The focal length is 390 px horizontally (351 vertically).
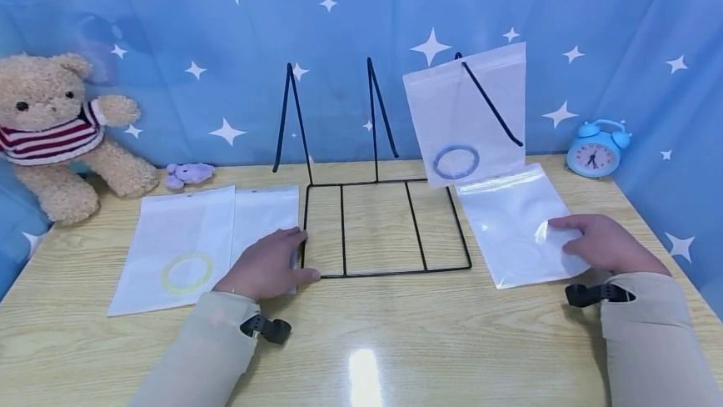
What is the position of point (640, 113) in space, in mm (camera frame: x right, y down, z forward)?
(483, -173, 660)

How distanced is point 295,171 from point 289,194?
0.066m

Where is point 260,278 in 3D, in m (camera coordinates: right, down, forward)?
(-0.128, 0.105, 0.508)

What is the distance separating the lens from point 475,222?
0.666 meters

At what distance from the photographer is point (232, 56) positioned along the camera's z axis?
0.601 m

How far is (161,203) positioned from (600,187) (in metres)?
0.796

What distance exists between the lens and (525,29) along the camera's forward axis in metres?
0.594

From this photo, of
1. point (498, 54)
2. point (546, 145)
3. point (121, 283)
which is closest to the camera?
point (498, 54)

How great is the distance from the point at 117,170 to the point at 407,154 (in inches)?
20.39

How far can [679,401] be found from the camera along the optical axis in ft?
1.309

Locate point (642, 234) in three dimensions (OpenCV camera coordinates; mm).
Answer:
(458, 55, 635)

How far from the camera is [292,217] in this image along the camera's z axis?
67.2 cm

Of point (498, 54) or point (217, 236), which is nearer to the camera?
point (498, 54)

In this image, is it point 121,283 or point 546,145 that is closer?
point 121,283

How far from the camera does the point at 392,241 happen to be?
2.098 ft

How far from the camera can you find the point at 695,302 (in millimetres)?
553

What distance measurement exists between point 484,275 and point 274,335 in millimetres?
312

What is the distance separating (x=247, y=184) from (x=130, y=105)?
23.5 cm

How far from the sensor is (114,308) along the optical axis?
558mm

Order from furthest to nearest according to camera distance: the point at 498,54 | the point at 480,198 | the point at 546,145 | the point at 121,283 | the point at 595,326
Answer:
the point at 546,145, the point at 480,198, the point at 121,283, the point at 595,326, the point at 498,54

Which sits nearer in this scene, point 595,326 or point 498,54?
point 498,54

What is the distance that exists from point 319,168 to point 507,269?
40.0 cm

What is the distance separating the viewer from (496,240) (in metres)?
0.635
